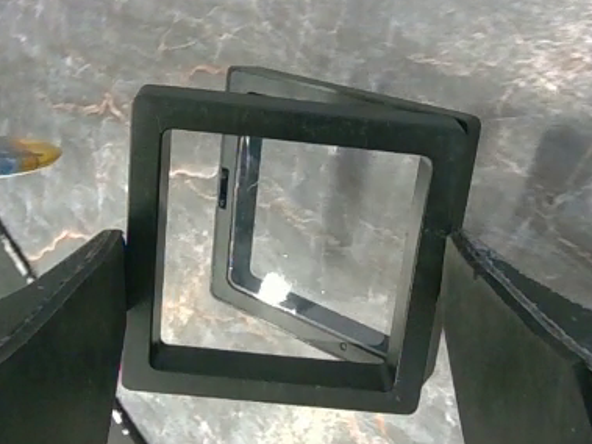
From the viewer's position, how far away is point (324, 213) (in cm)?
21.9

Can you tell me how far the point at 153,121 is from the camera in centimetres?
13.5

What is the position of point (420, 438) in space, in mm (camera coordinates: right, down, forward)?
(37, 64, 207)

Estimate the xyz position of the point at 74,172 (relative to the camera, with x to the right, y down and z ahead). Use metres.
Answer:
(-0.102, -0.023, 0.311)

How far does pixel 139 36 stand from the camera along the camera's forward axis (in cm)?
26.7

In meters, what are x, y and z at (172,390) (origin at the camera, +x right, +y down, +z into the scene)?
(-0.027, 0.037, 0.153)

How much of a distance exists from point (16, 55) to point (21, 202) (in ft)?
0.246

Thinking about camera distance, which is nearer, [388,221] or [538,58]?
[538,58]

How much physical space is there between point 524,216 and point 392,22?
6.6 centimetres

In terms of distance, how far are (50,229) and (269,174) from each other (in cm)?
15.0

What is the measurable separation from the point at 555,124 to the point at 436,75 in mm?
36

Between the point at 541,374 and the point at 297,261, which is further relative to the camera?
the point at 297,261

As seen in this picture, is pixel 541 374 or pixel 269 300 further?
pixel 269 300

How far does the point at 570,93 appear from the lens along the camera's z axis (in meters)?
0.163

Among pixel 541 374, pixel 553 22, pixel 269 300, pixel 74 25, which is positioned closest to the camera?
pixel 541 374

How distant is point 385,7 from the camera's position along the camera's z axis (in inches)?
7.58

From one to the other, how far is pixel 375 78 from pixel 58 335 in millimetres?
130

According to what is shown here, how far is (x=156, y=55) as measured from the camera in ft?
0.860

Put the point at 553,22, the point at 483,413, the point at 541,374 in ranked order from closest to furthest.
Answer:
the point at 541,374, the point at 483,413, the point at 553,22

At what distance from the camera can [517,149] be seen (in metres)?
0.174

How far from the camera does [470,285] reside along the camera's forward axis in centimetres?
11.9

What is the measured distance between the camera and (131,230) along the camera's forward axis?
14.0 centimetres

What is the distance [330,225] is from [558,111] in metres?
0.080
